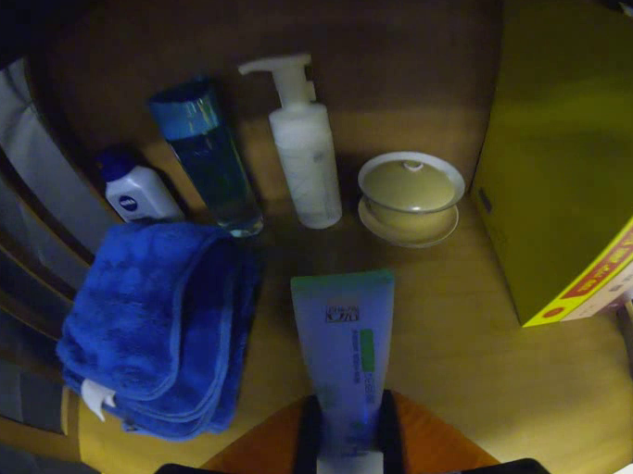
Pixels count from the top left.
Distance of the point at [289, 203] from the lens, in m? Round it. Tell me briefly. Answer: In camera coordinates, the point at [289, 203] has a depth of 0.32 meters.
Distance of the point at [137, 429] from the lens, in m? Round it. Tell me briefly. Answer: In camera coordinates, the point at [137, 429] has a depth of 0.15 meters.
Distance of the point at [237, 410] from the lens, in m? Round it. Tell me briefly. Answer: In camera coordinates, the point at [237, 410] has a depth of 0.19 meters.
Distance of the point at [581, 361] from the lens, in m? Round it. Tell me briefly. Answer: In camera coordinates, the point at [581, 361] has a depth of 0.16 meters.
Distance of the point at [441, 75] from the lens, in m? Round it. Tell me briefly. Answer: In camera coordinates, the point at [441, 75] has a depth of 0.19 meters.
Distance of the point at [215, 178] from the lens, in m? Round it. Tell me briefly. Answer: In camera coordinates, the point at [215, 178] has a depth of 0.24 meters.
